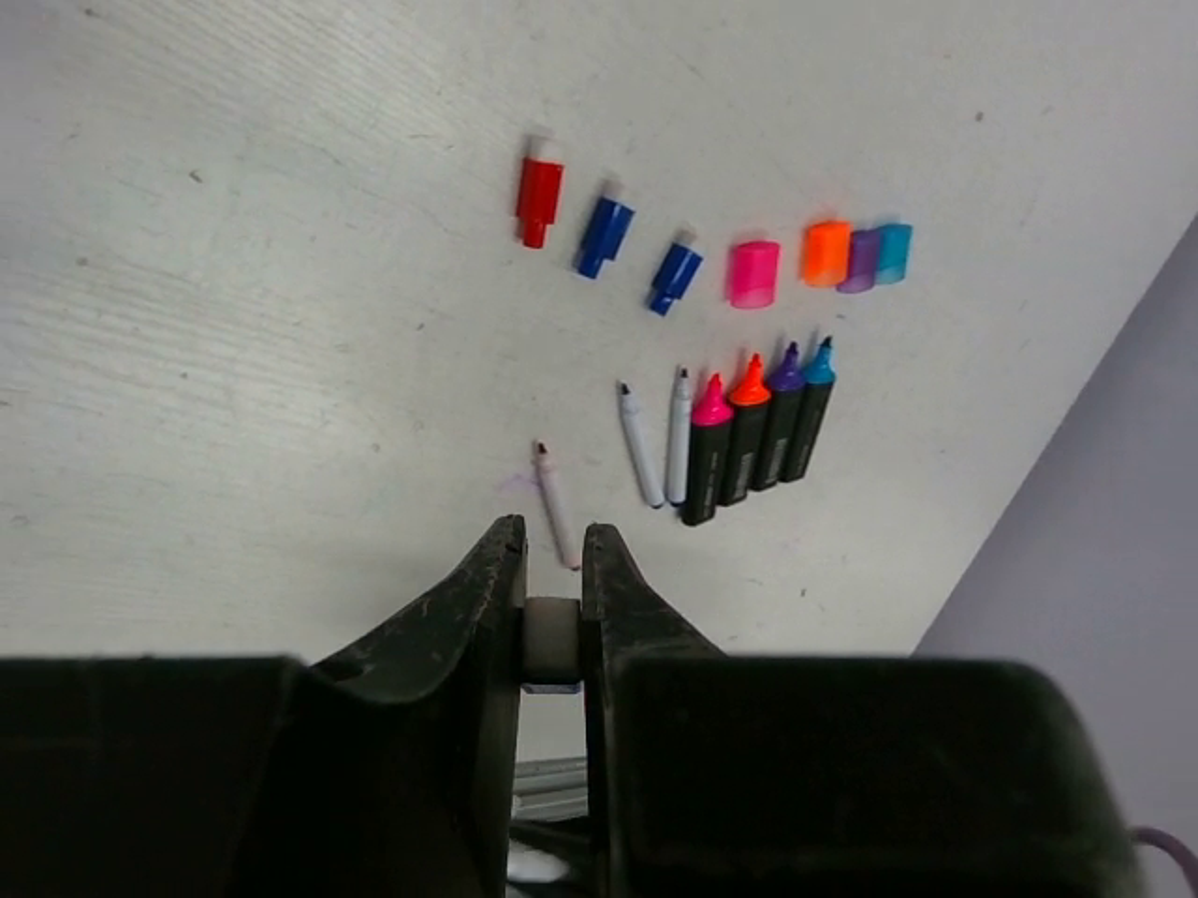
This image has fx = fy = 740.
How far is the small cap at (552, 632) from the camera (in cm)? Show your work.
Real size ~ 1.5 cm
Opposite edges: (552, 597), (552, 691)
Apparent size = 691 - 597 = 94 px
Depth = focal length * real size / apparent size = 740 * 1.5 / 94 = 11.8 cm
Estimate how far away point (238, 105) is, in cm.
22.9
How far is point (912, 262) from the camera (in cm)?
46.0
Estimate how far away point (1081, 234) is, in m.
0.564
